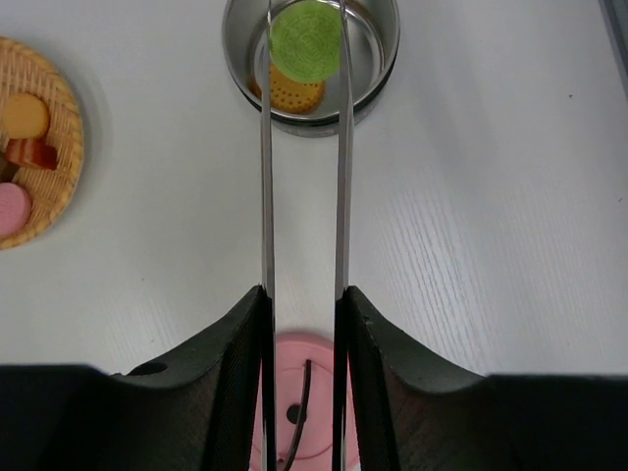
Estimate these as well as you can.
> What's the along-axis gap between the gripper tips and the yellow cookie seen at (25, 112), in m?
0.200m
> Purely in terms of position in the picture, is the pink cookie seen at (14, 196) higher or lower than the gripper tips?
Higher
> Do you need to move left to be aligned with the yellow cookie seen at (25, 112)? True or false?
True
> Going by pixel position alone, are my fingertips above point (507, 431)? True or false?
True
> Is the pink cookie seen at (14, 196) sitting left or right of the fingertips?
Left
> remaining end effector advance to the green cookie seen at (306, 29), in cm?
13.1cm
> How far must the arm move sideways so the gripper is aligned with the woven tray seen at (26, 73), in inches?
Left: 9.2in
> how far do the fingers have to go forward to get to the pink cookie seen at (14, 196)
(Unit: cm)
15.0cm
